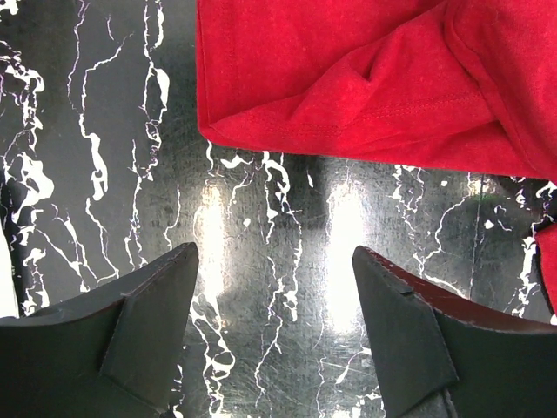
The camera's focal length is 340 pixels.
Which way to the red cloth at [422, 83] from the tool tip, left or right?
right

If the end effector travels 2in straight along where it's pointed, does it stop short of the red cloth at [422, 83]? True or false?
true

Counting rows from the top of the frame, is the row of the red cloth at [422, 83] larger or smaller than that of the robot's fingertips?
smaller

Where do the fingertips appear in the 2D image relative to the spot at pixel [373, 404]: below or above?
above

